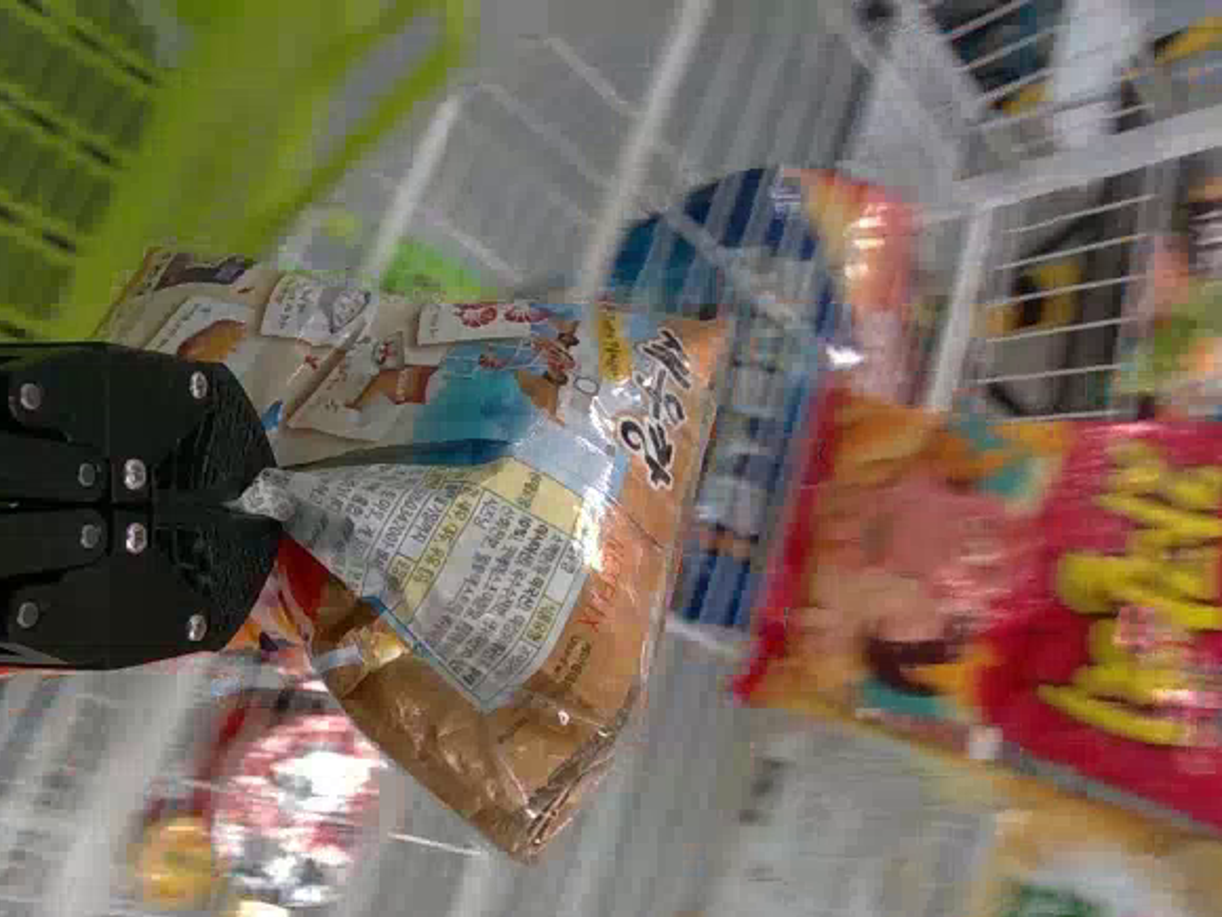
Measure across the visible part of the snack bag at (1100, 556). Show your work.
Physical size ≈ 14.4 cm
Opposite edges: (1100, 424), (1100, 783)
Size in pixels = 783 − 424 = 359 px
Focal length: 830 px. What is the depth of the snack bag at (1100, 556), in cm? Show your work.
Distance from the camera = focal length × physical size ÷ size in pixels = 830 × 14.4 ÷ 359 = 33.3 cm
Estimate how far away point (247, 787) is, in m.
0.57
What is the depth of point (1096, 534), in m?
0.32
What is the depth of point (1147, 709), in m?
0.30
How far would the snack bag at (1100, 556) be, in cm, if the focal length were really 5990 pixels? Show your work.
Distance from the camera = focal length × physical size ÷ size in pixels = 5990 × 14.4 ÷ 359 = 240.3 cm
